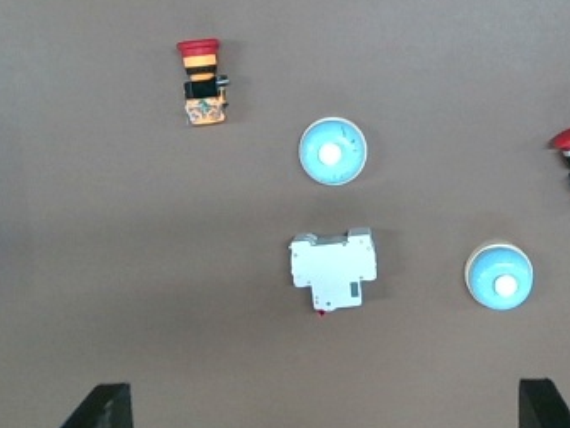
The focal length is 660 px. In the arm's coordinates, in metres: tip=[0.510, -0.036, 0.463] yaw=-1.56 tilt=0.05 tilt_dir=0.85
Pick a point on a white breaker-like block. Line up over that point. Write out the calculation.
White breaker-like block: pixel (333, 265)
Spot straight below the gripper: (371, 176)
Error right in the image ≈ -0.035 m
Error up in the image ≈ -0.080 m
Image right, in the arm's axes = (cos(yaw), sin(yaw)) = (cos(-1.56), sin(-1.56)) = (0.011, -1.000)
Image up, in the arm's axes = (-sin(yaw), cos(yaw)) = (1.000, 0.011)
Move = error right × image right + error up × image up = -0.035 × (0.011, -1.000) + (-0.080) × (1.000, 0.011) = (-0.080, 0.034) m
Goal = tip + move = (0.510, -0.036) + (-0.080, 0.034) = (0.430, -0.002) m
Length of the move = √((-0.080)² + 0.034²) = 0.087 m
Lined up before the move (within 0.02 m)? 0.087 ≥ 0.02, so no
